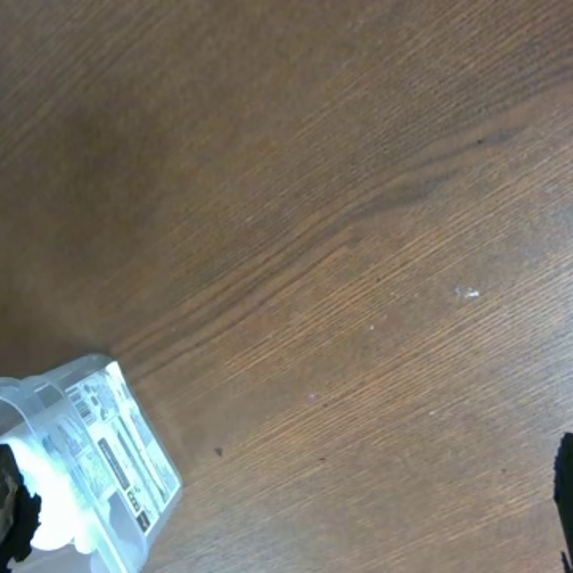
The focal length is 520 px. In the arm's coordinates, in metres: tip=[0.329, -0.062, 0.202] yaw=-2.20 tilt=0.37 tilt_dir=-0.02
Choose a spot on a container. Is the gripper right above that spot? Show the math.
Container: at (61, 414)
Spot straight below the gripper: (347, 299)
Gap right in the image ≈ -0.139 m
Gap up in the image ≈ -0.053 m
Image right, in the arm's axes = (cos(yaw), sin(yaw)) = (cos(-2.20), sin(-2.20)) = (-0.589, -0.808)
Image up, in the arm's axes = (-sin(yaw), cos(yaw)) = (0.808, -0.589)
Move = gap right × image right + gap up × image up = -0.139 × (-0.589, -0.808) + (-0.053) × (0.808, -0.589) = (0.039, 0.144) m
Goal = tip + move = (0.329, -0.062) + (0.039, 0.144) = (0.368, 0.082) m
Length of the move = √(0.039² + 0.144²) = 0.149 m
Lined up (within 0.02 m)? 0.149 ≥ 0.02, so no
